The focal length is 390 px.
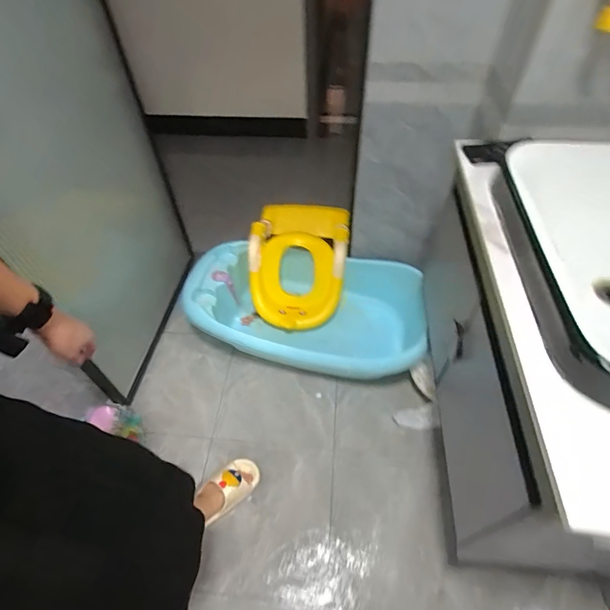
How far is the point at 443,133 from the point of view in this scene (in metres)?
1.05

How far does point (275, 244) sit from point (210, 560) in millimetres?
1036

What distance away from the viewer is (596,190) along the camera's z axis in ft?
2.56

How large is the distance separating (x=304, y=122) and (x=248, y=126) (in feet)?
1.15

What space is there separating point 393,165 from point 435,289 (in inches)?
20.73

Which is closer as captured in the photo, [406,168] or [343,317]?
[406,168]

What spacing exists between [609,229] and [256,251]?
1059mm

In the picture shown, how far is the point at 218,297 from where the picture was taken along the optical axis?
1.39 metres

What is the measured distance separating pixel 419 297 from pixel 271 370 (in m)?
0.61

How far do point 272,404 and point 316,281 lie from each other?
0.49 metres

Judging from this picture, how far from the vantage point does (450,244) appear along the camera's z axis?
4.402 ft

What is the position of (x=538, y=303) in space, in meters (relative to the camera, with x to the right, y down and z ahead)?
(0.353, -0.003, 0.584)

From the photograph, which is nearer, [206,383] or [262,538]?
[262,538]

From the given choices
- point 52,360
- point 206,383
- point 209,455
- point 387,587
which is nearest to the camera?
point 387,587

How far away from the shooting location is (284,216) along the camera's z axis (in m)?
1.67

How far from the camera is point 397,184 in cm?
126.9

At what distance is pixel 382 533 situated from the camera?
108.6 centimetres

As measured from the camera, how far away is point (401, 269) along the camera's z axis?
1.42m

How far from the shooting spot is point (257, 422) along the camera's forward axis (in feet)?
4.30

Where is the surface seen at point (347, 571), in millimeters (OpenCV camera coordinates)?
(115, 724, 1046)

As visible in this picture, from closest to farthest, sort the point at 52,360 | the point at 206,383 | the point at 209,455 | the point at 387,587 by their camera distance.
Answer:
the point at 387,587
the point at 52,360
the point at 209,455
the point at 206,383

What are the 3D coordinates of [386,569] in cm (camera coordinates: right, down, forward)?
(21.9, 71.0, 103.7)

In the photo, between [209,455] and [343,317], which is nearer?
[209,455]
